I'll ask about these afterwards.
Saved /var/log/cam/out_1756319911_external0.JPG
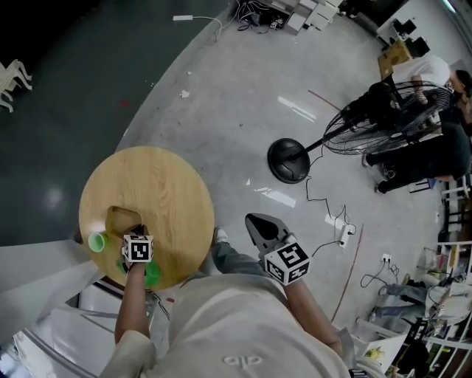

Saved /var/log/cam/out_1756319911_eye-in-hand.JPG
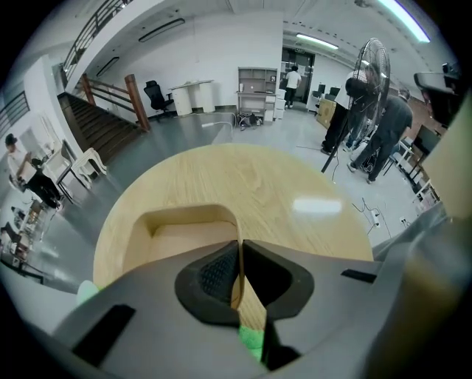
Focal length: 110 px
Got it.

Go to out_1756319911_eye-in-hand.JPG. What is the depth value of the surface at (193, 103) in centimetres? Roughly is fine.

272 cm.

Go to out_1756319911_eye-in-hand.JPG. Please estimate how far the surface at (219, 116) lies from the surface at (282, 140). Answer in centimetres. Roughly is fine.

I get 140 cm.

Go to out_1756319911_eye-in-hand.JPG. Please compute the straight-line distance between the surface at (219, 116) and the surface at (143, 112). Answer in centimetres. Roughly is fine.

Looks like 176 cm.

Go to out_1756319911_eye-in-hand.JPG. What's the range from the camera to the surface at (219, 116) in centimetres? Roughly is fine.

The surface at (219, 116) sits about 222 cm away.

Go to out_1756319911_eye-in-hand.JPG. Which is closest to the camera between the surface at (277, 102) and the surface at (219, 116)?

the surface at (219, 116)

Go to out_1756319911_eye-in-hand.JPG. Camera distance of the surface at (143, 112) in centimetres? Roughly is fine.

It's 175 cm away.

